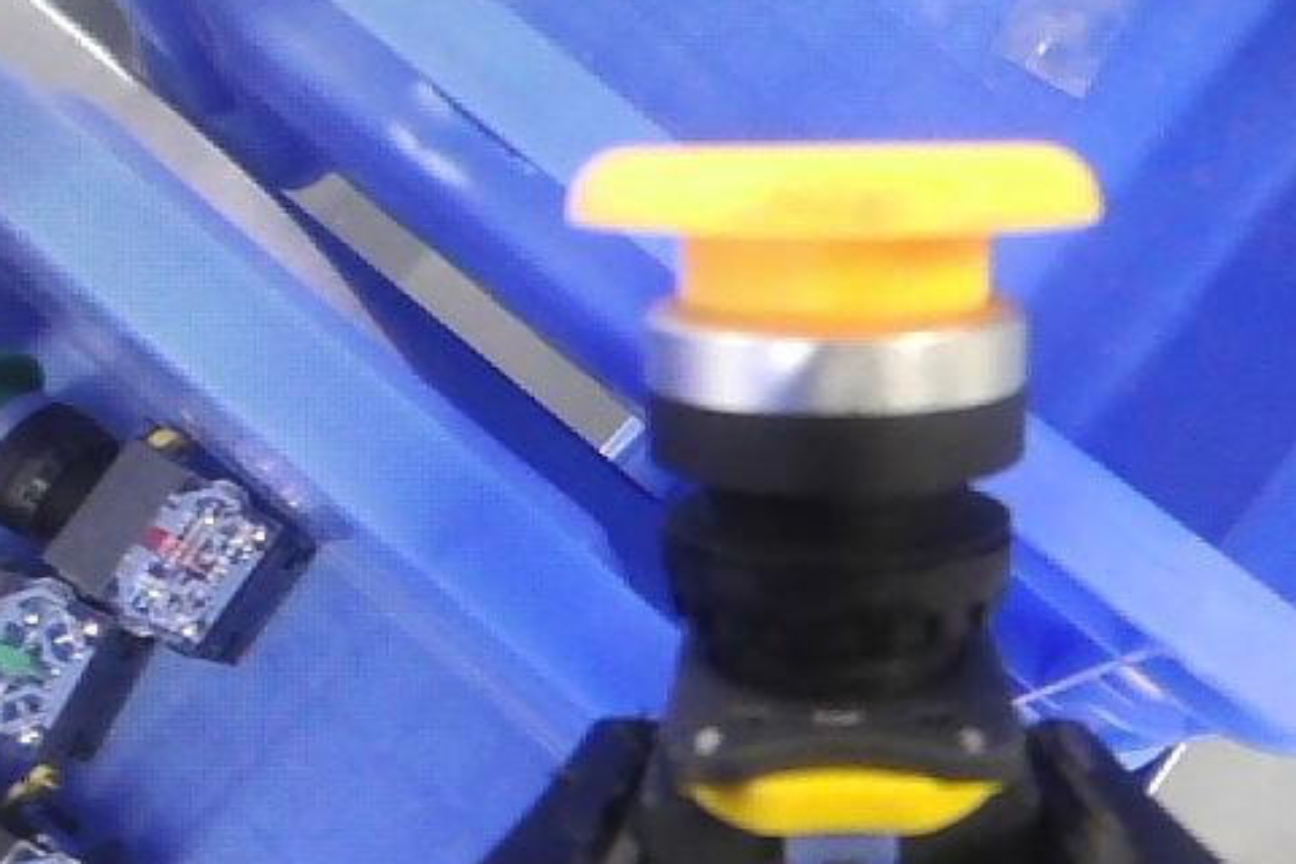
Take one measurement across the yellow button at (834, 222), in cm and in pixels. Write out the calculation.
Real size: about 1.3 cm
Opposite edges: (834, 144), (834, 333)
Apparent size = 333 - 144 = 189 px
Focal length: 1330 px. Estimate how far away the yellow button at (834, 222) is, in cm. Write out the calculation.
Distance = focal length * real size / apparent size = 1330 * 1.3 / 189 = 9.1 cm
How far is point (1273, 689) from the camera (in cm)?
17.1
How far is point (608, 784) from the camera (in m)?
0.109
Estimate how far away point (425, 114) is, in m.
0.198
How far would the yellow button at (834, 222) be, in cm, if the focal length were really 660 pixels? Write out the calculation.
Distance = focal length * real size / apparent size = 660 * 1.3 / 189 = 4.5 cm
